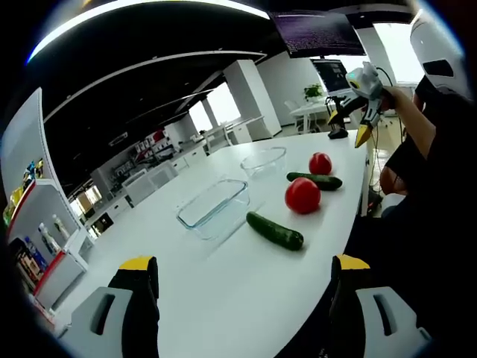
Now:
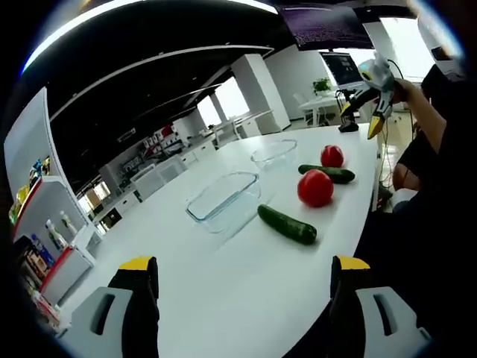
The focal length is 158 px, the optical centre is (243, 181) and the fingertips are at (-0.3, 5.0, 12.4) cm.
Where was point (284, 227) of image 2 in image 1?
[272, 234]
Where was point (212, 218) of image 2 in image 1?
[202, 225]
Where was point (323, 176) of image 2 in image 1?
[311, 184]
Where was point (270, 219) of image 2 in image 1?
[259, 226]
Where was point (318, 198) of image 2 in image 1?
[305, 205]
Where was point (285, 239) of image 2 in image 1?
[273, 246]
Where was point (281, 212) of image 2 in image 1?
[269, 219]
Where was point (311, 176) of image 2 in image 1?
[299, 184]
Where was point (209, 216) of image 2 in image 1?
[199, 223]
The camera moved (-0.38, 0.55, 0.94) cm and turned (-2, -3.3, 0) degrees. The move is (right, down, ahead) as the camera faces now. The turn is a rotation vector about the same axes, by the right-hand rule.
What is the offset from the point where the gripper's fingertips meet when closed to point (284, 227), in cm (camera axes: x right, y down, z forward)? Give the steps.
Same point in image 1: (272, 234)
Lens distortion: small
Corrected for the turn = (272, 234) rotated by (2, 3.3, 0) degrees = (281, 229)
Shift in x = 281 - 284 = -3 px, too small to triangulate
Depth by eye ~ 25.2 cm
Right of the camera ~ 6.8 cm
Down from the camera ~ 7.8 cm
From the fingertips = (right, down, depth) - fingertips = (6.8, 7.8, 25.2) - (-0.3, 5.0, 12.4) = (7.1, 2.8, 12.8) cm
Is that point where the fingertips would close? no
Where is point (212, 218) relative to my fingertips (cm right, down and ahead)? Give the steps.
Same point in image 1: (202, 225)
Lens distortion: small
Corrected for the turn = (202, 225) rotated by (2, 3.3, 0) degrees = (212, 219)
Shift in y = 219 - 218 = 1 px, too small to triangulate
Depth by eye ~ 32.0 cm
Right of the camera ~ -6.7 cm
Down from the camera ~ 7.6 cm
From the fingertips = (right, down, depth) - fingertips = (-6.7, 7.6, 32.0) - (-0.3, 5.0, 12.4) = (-6.4, 2.6, 19.6) cm
Is that point where the fingertips would close? no
